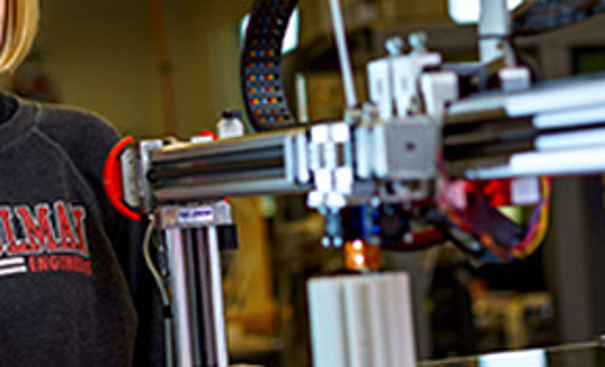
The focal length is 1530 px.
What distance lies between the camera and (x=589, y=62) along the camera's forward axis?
15.3 ft

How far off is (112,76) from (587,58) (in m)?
2.05

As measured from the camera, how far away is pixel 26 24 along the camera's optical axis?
1.52 meters

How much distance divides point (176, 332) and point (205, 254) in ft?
0.24

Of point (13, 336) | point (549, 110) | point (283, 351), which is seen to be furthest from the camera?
point (283, 351)

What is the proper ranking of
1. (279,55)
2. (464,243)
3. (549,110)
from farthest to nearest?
(279,55) > (464,243) > (549,110)

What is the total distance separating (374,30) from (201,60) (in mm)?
1911

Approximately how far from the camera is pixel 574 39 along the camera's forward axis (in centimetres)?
461

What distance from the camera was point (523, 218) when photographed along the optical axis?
2.78 ft

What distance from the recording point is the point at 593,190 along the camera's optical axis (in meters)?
4.51

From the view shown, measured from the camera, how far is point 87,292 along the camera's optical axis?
1.49 metres

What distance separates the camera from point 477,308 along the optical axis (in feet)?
16.1

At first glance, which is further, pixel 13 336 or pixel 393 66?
pixel 13 336

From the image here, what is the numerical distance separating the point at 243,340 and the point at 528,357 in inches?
161

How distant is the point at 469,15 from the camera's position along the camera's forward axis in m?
6.00

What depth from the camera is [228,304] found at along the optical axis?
5.37 m

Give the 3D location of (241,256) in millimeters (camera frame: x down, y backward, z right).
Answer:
(263, -5519, -221)

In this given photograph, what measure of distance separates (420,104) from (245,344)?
4.57 metres

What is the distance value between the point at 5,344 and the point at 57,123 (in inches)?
10.7

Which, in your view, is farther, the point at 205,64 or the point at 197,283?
the point at 205,64

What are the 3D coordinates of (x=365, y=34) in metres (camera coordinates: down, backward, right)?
(-0.42, -4.35, 0.18)

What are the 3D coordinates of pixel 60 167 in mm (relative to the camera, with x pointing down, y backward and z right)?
(-16, -1546, -247)

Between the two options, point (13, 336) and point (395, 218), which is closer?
point (395, 218)
